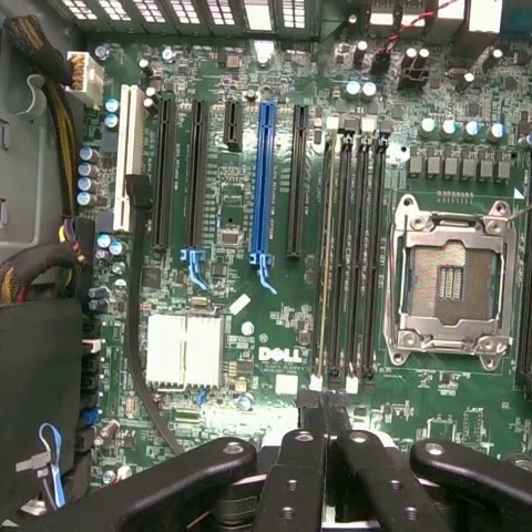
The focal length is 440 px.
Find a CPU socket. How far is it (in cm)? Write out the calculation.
Pixel: (451, 259)
Endpoints: (446, 352), (454, 213)
Span in the image = sqrt((454 - 446)^2 + (352 - 213)^2) = 139 px
Actual span ≈ 8.4 cm
Distance = focal length * actual span / span in the image = 440 * 8.4 / 139 = 26.6 cm
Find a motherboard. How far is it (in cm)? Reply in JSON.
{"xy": [337, 243], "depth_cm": 26.5}
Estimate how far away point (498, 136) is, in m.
0.256
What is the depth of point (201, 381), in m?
0.263
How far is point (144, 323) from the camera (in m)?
0.272
